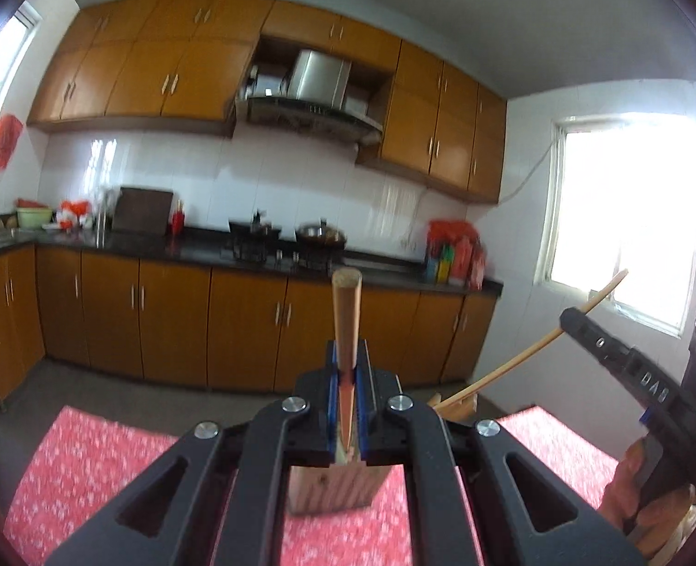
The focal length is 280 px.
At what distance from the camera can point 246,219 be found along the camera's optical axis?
1.738 meters

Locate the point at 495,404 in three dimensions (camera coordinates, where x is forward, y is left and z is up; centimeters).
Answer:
(181.8, -113.1, -93.4)

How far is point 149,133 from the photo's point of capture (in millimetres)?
1353

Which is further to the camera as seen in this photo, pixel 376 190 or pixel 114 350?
pixel 376 190

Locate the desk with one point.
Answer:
(94,463)

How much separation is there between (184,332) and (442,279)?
1.770 meters

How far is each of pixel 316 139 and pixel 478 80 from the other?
1.435 m

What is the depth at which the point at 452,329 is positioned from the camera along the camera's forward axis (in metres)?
1.832

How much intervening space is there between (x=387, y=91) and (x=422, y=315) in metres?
1.465

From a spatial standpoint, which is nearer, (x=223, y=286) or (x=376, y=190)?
(x=223, y=286)

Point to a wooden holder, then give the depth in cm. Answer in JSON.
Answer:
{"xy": [334, 486], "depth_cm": 28.9}

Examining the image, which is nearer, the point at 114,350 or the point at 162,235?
the point at 114,350

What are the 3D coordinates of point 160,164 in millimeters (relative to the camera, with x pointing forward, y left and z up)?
(1443, 1228, 772)

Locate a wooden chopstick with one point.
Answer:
(346, 320)

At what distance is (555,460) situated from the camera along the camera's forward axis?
437 mm

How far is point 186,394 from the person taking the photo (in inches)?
50.57

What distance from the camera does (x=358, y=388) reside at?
0.297 ft

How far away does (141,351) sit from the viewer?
1158mm

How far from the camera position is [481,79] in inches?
65.85

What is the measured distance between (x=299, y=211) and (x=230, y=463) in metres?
1.893
